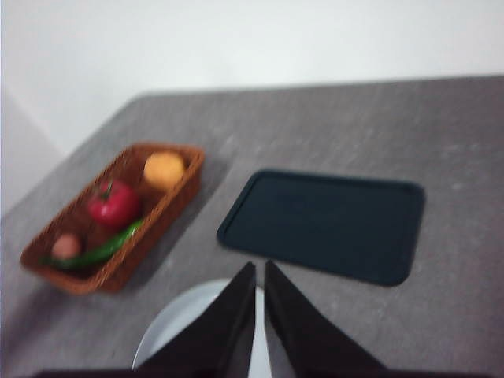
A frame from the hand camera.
1. Does the wicker basket at (161, 208) appear on the right-hand side relative to the gripper?
no
2. How far is the wicker basket at (161, 208) beyond where the jaws currently end, along the gripper axis (mm)? Roughly is fine. Reply in plain English.
Moving straight along its axis, the tool tip reaches the level of the wicker basket at (161, 208) after 375 mm.
